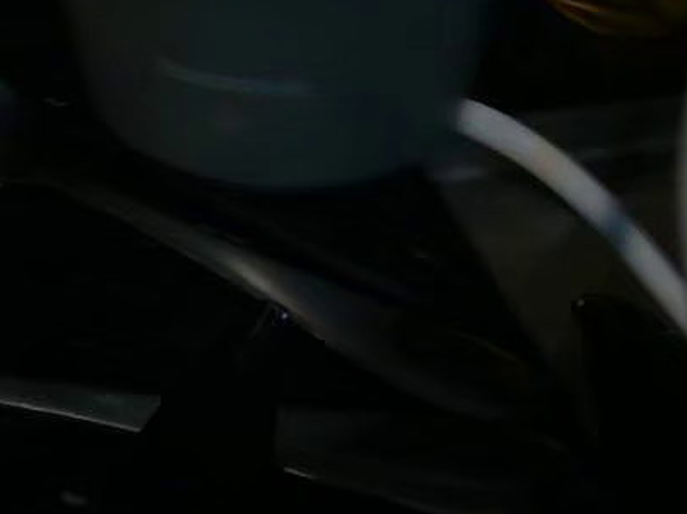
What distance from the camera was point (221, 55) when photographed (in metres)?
0.15

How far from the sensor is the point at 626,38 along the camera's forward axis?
9.18 inches

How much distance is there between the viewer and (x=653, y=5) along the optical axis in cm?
23.5

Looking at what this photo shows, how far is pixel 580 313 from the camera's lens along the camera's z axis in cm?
8.2

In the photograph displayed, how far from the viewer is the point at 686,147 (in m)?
0.14

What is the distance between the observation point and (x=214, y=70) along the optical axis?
15.0 centimetres

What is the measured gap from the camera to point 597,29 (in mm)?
232
